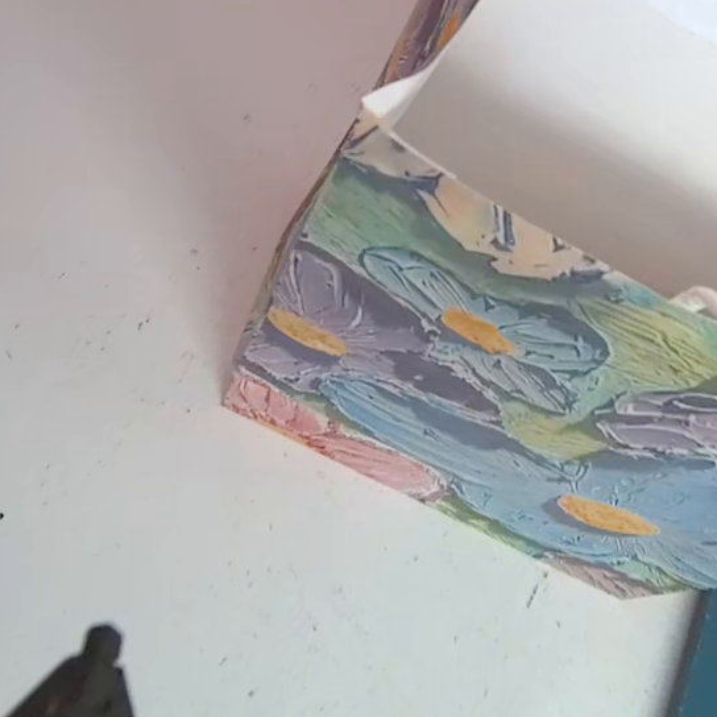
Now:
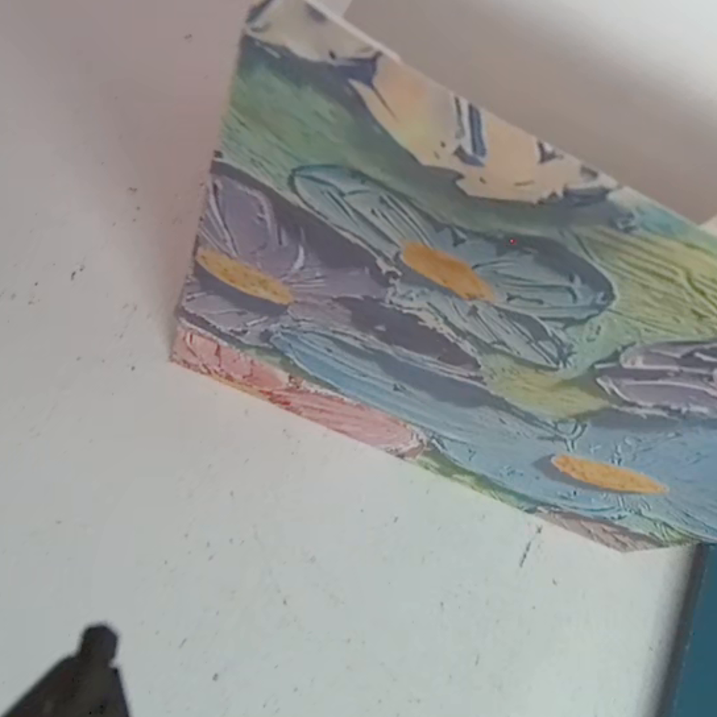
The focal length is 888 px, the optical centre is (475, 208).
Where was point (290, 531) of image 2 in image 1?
[321, 564]
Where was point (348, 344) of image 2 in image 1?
[388, 391]
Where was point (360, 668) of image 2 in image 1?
[380, 693]
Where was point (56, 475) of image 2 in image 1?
[118, 503]
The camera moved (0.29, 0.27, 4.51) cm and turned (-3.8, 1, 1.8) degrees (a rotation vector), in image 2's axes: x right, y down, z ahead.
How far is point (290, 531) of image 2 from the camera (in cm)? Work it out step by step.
Match in image 1: (321, 564)
Lens distortion: small, but non-square pixels can throw off triangulation
Depth by eye ~ 33.9 cm
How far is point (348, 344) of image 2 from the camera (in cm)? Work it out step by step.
Match in image 1: (388, 391)
Lens distortion: small, but non-square pixels can throw off triangulation
Depth by eye ~ 25.0 cm
